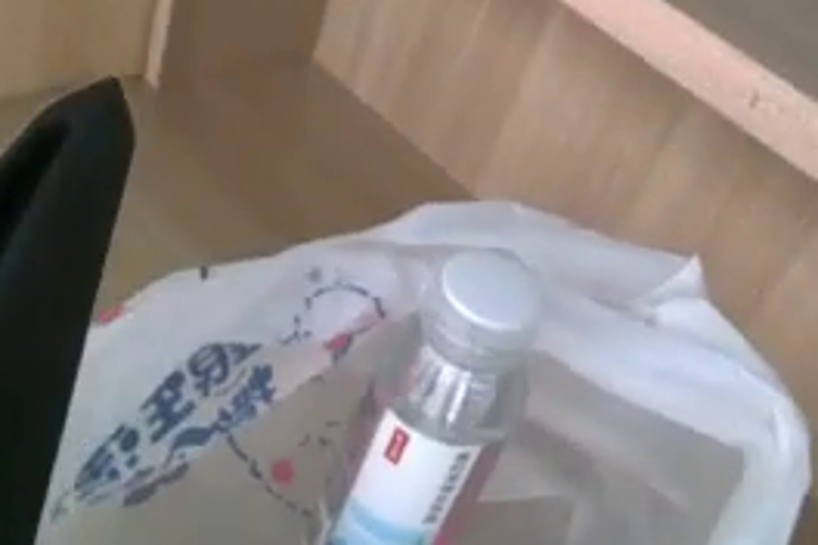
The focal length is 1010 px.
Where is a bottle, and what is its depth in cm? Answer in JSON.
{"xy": [426, 435], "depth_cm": 32.6}
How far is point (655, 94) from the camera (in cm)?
55.2
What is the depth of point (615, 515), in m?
0.434
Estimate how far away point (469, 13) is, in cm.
62.9
